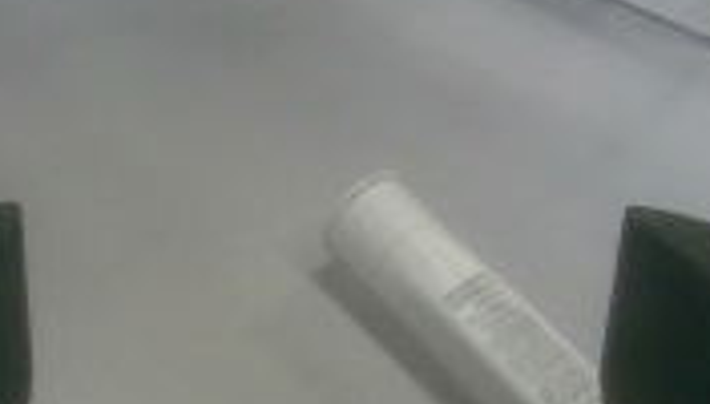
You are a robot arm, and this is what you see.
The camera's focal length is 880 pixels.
**Question:** What distance separates point <155, 187> from the camera?
(A) 0.510m (B) 0.248m
**Answer:** B

**Question:** What distance separates point <231, 119> from the camera?
(A) 0.268m (B) 0.478m
**Answer:** A

**Question:** What distance separates the tube seen at <482, 337> from the camera?
(A) 0.666m (B) 0.197m (C) 0.362m
**Answer:** B

